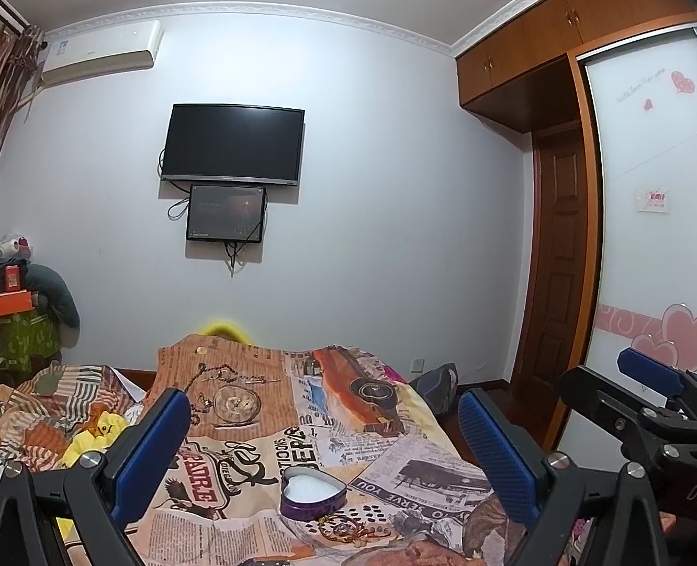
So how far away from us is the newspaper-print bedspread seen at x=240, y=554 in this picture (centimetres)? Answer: 26.5
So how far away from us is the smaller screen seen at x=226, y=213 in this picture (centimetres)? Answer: 150.1
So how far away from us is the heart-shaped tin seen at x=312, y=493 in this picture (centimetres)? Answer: 39.5
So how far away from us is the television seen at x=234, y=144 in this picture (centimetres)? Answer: 147.3
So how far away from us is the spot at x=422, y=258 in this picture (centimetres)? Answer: 193.9
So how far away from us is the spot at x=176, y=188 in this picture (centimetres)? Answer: 147.5
